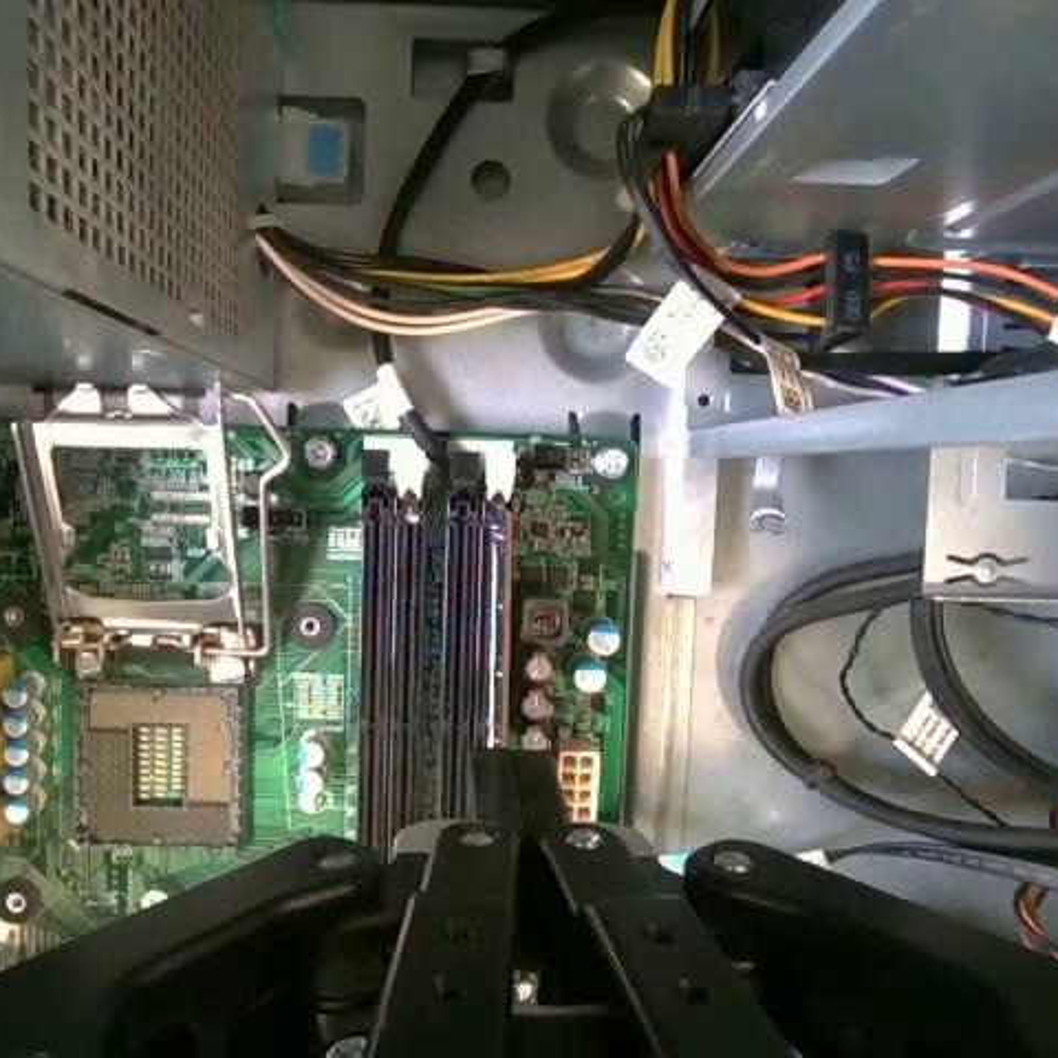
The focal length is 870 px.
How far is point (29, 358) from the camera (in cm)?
16.0
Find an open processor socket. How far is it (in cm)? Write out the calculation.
Pixel: (150, 761)
Edge pixels: (84, 767), (239, 767)
Span in pixels = 239 - 84 = 155 px
Actual span ≈ 3.9 cm
Depth = focal length · actual span / span in pixels = 870 · 3.9 / 155 = 21.9 cm
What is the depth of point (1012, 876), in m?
0.212
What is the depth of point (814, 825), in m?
0.238
